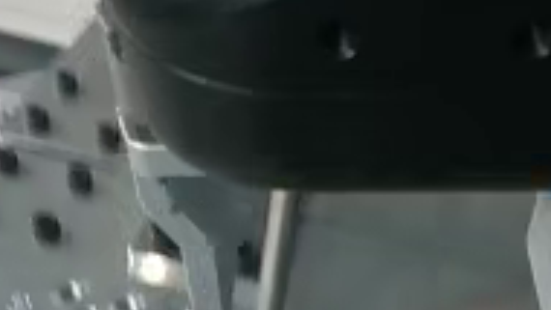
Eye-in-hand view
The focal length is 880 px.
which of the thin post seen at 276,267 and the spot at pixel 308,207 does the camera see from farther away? the spot at pixel 308,207
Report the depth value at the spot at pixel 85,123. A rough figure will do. 38cm
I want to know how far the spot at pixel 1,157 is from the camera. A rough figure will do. 35cm
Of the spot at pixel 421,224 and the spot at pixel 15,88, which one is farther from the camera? the spot at pixel 15,88
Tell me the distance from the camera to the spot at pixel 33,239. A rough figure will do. 32cm
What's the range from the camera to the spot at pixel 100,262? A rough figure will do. 31cm
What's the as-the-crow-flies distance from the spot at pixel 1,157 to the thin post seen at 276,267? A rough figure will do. 15cm
